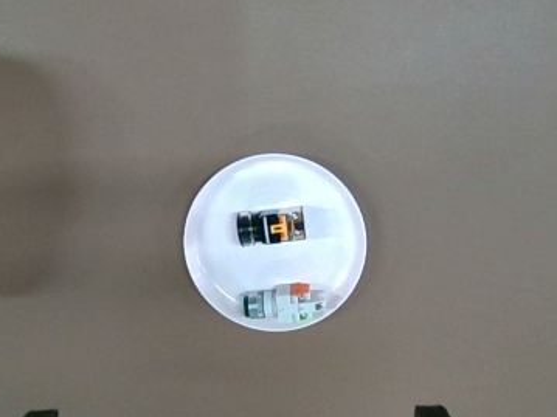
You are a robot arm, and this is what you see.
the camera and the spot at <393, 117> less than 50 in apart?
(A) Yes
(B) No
(A)
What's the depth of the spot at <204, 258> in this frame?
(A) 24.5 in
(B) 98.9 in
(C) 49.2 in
(A)
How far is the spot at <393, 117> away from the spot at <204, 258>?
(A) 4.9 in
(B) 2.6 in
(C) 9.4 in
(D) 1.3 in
(C)
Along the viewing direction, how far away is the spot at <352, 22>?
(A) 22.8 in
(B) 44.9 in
(A)
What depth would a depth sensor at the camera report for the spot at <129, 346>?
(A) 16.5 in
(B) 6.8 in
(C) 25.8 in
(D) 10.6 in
(C)
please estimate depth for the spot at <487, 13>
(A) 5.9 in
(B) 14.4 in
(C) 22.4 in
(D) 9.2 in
(C)
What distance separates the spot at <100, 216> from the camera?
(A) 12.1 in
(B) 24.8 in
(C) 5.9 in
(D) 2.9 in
(B)
